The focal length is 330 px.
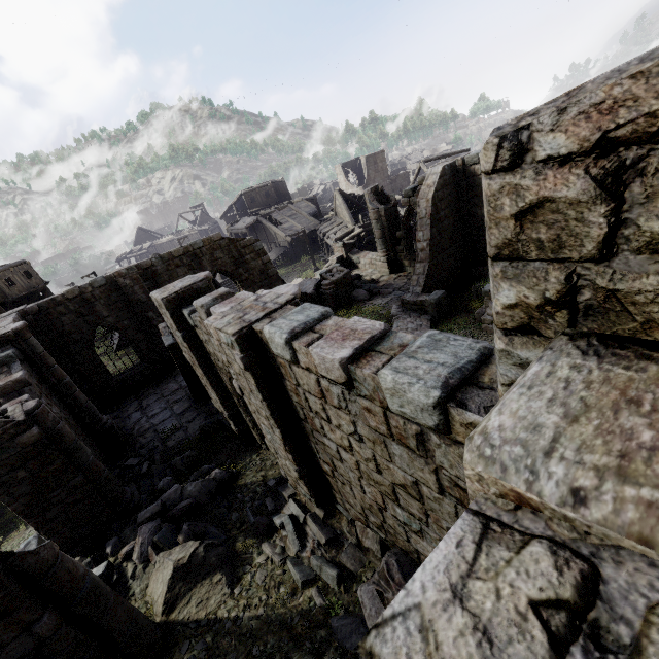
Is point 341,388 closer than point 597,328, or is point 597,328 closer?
point 597,328

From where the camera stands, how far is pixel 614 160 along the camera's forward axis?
927 mm

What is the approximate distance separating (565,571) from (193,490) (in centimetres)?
977

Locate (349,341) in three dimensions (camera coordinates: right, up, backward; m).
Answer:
(0.22, -0.13, -3.68)

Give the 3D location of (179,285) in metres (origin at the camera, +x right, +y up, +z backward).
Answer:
(-4.16, 1.22, -9.16)

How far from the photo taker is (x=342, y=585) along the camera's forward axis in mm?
5711

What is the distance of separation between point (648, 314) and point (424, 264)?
15.6 m

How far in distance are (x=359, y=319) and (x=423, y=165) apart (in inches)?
1374

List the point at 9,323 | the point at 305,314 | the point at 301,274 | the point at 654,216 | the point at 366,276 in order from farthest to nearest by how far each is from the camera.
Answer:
the point at 301,274 → the point at 366,276 → the point at 9,323 → the point at 305,314 → the point at 654,216

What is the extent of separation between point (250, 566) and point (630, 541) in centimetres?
779

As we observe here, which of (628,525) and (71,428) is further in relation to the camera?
(71,428)

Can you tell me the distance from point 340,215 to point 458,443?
3529 cm

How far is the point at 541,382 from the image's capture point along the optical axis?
1049 mm

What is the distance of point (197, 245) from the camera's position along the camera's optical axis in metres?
18.5

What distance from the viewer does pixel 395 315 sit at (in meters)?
15.8

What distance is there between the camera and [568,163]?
1.00 meters

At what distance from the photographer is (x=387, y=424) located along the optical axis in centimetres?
349

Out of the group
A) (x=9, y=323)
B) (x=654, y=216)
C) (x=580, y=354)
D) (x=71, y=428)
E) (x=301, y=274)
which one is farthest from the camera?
(x=301, y=274)

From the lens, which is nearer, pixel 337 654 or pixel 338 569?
pixel 337 654

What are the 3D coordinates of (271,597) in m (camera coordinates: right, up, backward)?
(-1.06, -4.87, -5.98)

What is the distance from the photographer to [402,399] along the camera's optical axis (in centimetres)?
292

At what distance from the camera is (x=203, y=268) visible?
19016mm

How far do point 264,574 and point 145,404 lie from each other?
12.7 metres
